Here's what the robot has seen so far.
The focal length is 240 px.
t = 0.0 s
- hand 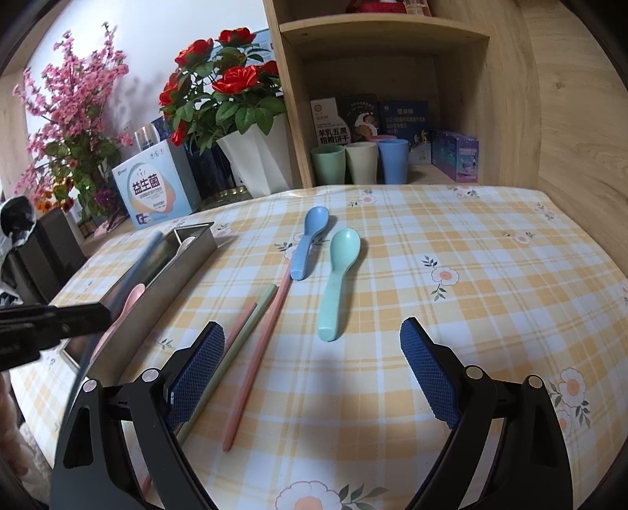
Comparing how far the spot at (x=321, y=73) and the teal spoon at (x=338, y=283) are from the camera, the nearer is the teal spoon at (x=338, y=283).
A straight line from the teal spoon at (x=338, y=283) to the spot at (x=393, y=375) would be 0.10 m long.
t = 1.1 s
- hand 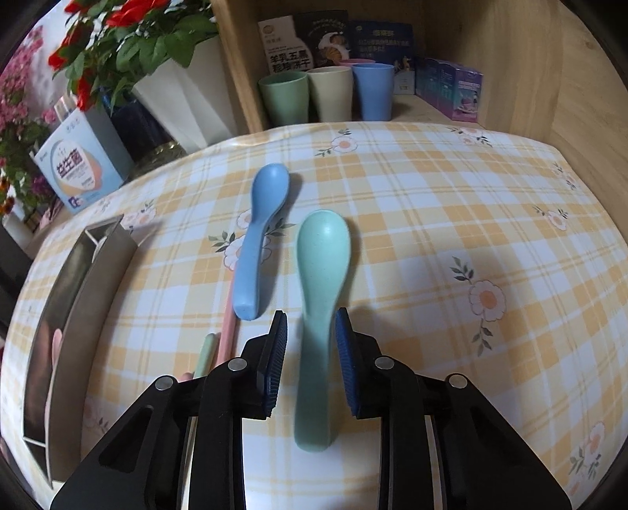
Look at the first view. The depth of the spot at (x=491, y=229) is 0.27 m.
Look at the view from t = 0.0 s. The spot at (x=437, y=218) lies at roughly 0.32 m from the camera.
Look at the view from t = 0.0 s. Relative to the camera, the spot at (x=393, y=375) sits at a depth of 0.15 m.
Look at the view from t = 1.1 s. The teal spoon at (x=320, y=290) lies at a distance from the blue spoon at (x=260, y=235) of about 0.06 m.
